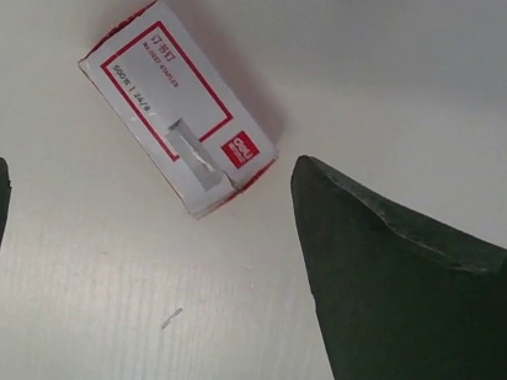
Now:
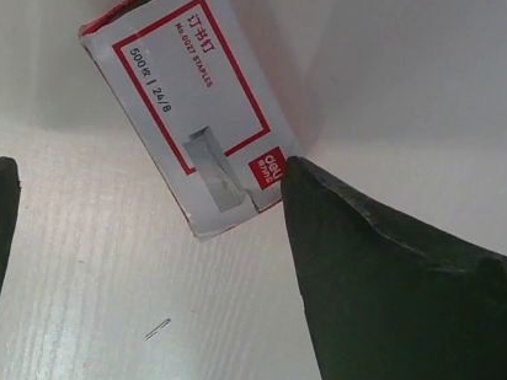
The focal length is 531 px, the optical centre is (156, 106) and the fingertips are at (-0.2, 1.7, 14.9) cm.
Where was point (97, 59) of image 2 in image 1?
[93, 79]
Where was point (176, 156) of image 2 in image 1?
[162, 147]
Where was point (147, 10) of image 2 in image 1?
[119, 36]
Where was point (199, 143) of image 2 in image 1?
[177, 133]
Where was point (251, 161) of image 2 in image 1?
[223, 145]
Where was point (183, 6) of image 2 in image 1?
[146, 30]
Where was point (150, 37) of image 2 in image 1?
[125, 55]
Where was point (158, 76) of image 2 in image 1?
[136, 84]
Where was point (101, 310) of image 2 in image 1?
[122, 300]
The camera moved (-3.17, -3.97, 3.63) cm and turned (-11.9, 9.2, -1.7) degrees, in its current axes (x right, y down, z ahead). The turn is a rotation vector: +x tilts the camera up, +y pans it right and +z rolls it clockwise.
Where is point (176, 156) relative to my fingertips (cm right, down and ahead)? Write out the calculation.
Same point in image 1: (162, 147)
Lens distortion: small
Without the rotation = (162, 147) rotated by (11.9, -9.2, 1.7) degrees = (76, 35)
Disparity in y = 35 - 156 = -121 px
Pixels from centre = 35 - 106 = -71 px
Depth = (focal length * move down - pixels from centre * move ahead) / disparity = (531 * (-3.97) - (-71) * 3.63) / (-121) = (-2108.07 - (-257.73)) / (-121) = -1850.34 / (-121) = 15.3 cm
Right of the camera = (x - centre x) * depth / focal length = (176 - 156) * 15.3 / 531 = 0.6 cm
Down from the camera = (y - centre y) * depth / focal length = (156 - 106) * 15.3 / 531 = 1.4 cm
Offset = (right, down, depth) - fingertips = (0.6, 1.4, 15.3) - (-0.2, 1.7, 14.9) = (0.8, -0.3, 0.4) cm
Would closing now pinch that exact spot? yes
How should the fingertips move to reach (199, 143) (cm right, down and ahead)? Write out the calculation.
Same point in image 1: (177, 133)
Lens distortion: small
Without the rotation = (177, 133) rotated by (11.9, -9.2, 1.7) degrees = (92, 21)
Disparity in y = 21 - 143 = -122 px
Pixels from centre = 21 - 106 = -85 px
Depth = (focal length * move down - pixels from centre * move ahead) / disparity = (531 * (-3.97) - (-85) * 3.63) / (-122) = (-2108.07 - (-308.55)) / (-122) = -1799.52 / (-122) = 14.8 cm
Right of the camera = (x - centre x) * depth / focal length = (199 - 156) * 14.8 / 531 = 1.2 cm
Down from the camera = (y - centre y) * depth / focal length = (143 - 106) * 14.8 / 531 = 1.0 cm
Offset = (right, down, depth) - fingertips = (1.2, 1.0, 14.8) - (-0.2, 1.7, 14.9) = (1.4, -0.7, -0.1) cm
Would closing now pinch that exact spot? yes
